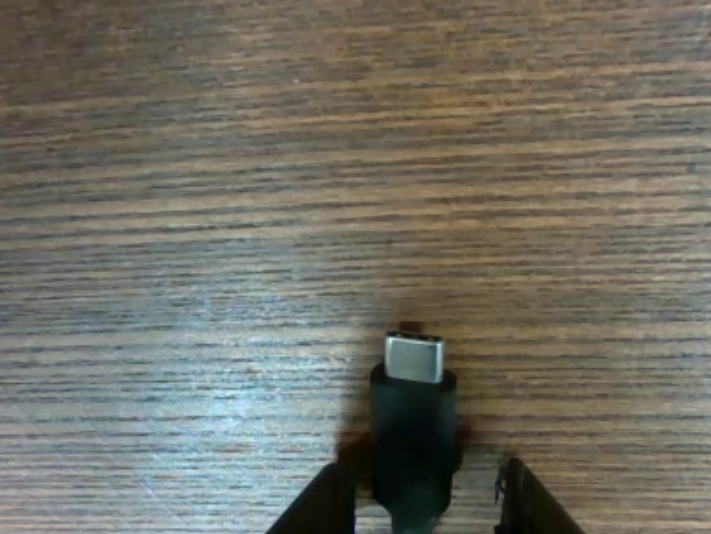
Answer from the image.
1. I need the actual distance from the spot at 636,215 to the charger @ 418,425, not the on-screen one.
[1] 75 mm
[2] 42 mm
[2] 42 mm
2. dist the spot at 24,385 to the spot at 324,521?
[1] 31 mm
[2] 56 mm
[2] 56 mm
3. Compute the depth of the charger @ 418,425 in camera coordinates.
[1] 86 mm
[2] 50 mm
[1] 86 mm
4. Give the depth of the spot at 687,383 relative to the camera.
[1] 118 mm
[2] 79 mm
[2] 79 mm
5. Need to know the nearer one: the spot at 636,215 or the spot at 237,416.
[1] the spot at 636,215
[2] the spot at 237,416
[1] the spot at 636,215
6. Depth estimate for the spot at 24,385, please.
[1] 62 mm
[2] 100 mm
[2] 100 mm
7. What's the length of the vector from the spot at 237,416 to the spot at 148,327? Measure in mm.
19 mm
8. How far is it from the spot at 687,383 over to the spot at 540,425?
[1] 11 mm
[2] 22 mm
[2] 22 mm
